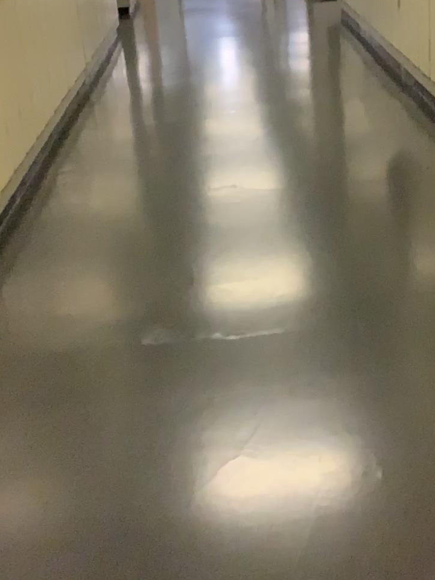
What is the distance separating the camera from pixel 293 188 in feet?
15.1

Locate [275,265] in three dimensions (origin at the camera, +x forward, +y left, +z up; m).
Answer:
(3.78, -0.23, 0.10)

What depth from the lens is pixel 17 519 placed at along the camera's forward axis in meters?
2.46

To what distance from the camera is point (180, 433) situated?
275cm

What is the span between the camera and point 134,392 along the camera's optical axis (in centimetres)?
299

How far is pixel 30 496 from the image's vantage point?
2542 millimetres

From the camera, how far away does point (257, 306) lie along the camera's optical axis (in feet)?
11.4

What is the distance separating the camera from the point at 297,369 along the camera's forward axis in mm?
3013

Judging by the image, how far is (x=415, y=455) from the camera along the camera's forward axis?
2.52m

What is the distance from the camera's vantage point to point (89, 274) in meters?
3.88
